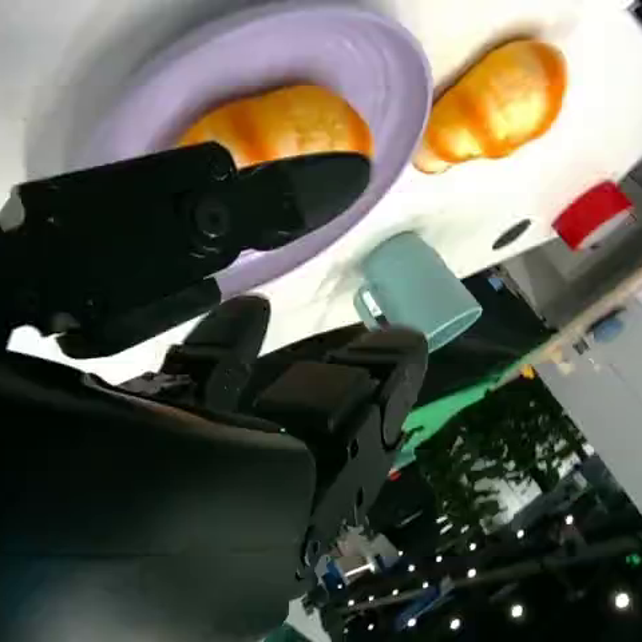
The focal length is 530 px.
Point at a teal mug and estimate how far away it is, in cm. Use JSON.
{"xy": [419, 297], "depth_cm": 45.2}
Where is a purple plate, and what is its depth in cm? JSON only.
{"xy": [375, 66], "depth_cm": 25.5}
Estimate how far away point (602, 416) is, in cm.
251.0
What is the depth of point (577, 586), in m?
4.34
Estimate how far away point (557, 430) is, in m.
3.94
